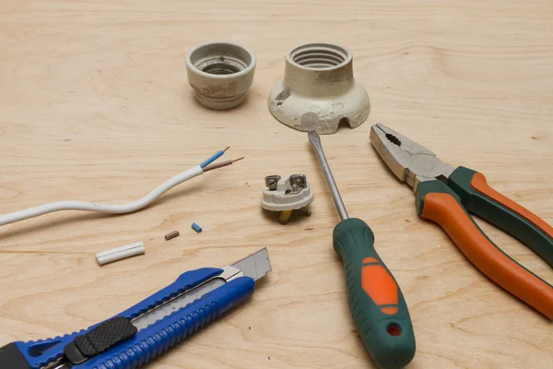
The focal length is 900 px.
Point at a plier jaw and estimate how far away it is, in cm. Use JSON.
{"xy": [407, 157], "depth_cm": 56.5}
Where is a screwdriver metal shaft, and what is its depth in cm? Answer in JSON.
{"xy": [327, 173], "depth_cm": 55.3}
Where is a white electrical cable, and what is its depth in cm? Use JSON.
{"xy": [120, 253], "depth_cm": 50.9}
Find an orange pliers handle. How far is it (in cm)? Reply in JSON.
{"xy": [477, 243], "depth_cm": 50.0}
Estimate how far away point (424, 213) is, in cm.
53.5
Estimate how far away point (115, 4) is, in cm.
77.6
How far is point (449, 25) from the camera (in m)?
0.770
